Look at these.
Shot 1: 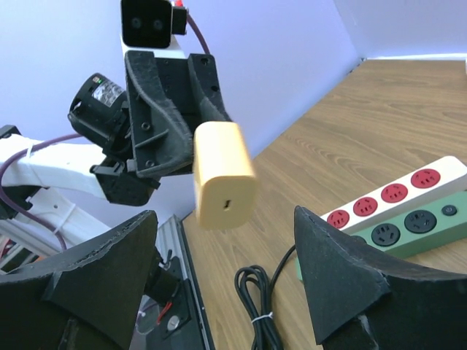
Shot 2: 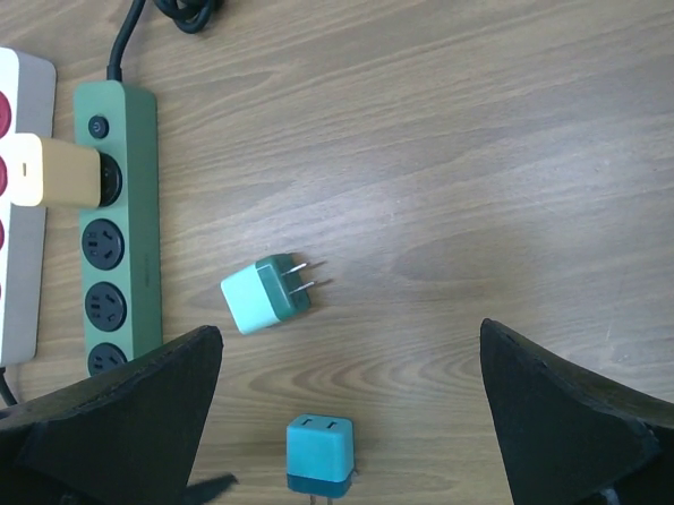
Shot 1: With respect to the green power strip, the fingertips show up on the left side of the frame.
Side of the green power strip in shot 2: left.
